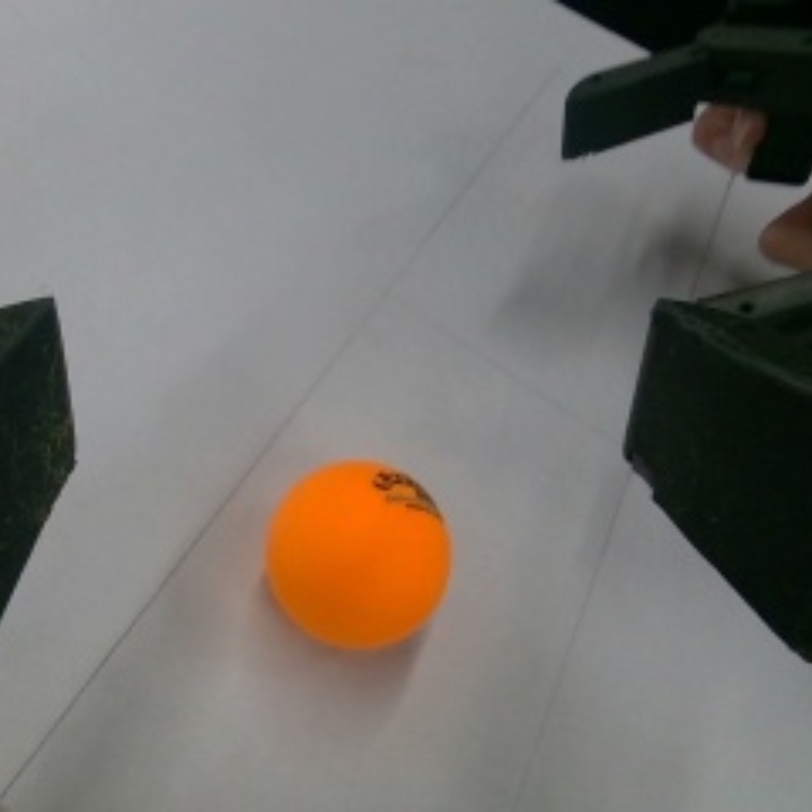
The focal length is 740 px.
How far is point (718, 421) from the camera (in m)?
0.09
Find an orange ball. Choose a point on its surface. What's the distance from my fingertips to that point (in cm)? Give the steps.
Where the fingertips would meet: at (336, 374), depth ≈ 10.8 cm
Orange ball: at (356, 556), depth ≈ 14.3 cm
Forward = object depth - fingertip depth = 14.3 - 10.8 = 3.5 cm
Right of the fingertips ≈ 0.6 cm
Down from the fingertips ≈ 3.4 cm
Total distance = sqrt(forward^2 + right^2 + down^2) = sqrt(3.5^2 + 0.6^2 + 3.4^2) = 4.9 cm
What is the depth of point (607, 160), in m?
0.32
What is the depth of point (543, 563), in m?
0.20
